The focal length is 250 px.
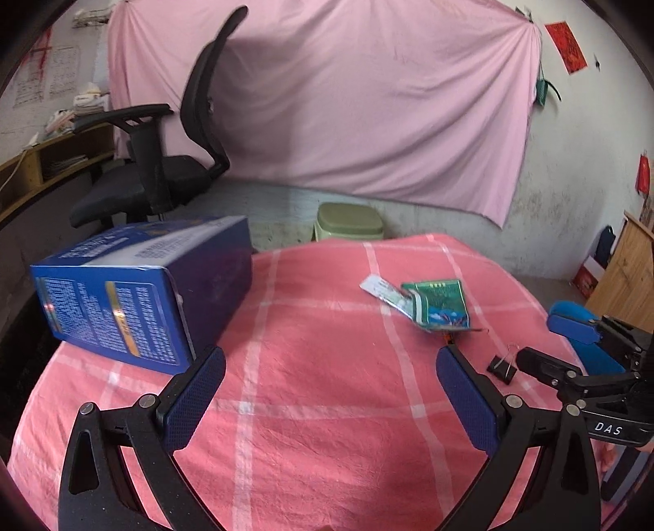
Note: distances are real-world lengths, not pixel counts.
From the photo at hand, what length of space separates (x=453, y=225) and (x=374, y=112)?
62.4 centimetres

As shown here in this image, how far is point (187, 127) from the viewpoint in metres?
0.64

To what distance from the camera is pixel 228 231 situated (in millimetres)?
170

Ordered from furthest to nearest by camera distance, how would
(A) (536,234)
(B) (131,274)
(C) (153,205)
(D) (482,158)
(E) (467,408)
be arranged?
1. (A) (536,234)
2. (D) (482,158)
3. (C) (153,205)
4. (B) (131,274)
5. (E) (467,408)

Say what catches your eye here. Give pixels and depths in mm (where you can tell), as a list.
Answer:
- wooden desk (53, 163)
- pink sheet (348, 102): 720 mm
- black office chair (172, 163): 586 mm

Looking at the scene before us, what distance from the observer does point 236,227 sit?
0.616 ft

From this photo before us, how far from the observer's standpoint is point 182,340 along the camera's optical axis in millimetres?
111

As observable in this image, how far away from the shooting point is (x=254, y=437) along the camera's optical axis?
105 millimetres

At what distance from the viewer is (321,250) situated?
26.5 cm

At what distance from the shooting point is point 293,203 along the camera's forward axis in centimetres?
98.2

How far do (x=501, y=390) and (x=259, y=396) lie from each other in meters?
0.16

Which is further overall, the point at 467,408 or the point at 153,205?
the point at 153,205

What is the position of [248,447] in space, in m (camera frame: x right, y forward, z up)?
(-0.040, 0.100, -0.087)

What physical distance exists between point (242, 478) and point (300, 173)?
0.92 m

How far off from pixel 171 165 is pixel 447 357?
77.9 cm

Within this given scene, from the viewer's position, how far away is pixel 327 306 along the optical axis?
195 millimetres

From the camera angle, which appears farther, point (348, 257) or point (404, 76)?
point (404, 76)

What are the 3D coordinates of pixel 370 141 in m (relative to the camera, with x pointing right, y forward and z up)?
(0.155, 0.801, 0.483)
